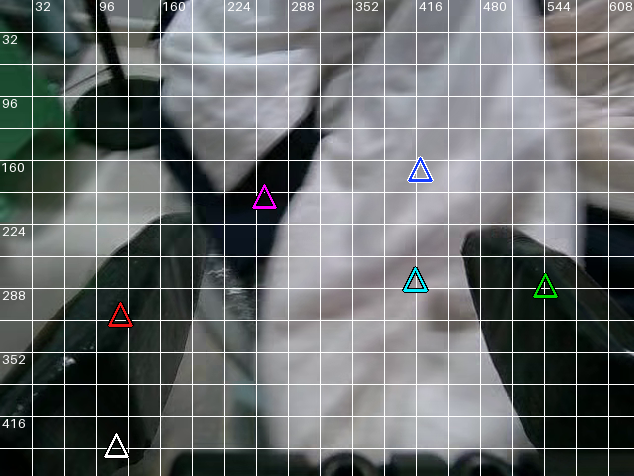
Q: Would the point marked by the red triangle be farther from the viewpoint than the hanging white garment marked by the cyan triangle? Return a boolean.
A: false
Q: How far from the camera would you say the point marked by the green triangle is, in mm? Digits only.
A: 70
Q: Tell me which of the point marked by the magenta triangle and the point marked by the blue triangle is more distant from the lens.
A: point marked by the magenta triangle
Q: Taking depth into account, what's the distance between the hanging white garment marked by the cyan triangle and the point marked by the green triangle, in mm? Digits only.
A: 101
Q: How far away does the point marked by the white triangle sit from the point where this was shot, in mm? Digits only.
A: 66
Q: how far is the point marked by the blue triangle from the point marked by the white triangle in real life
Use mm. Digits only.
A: 152
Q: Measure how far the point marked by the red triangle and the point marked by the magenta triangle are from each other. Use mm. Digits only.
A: 182
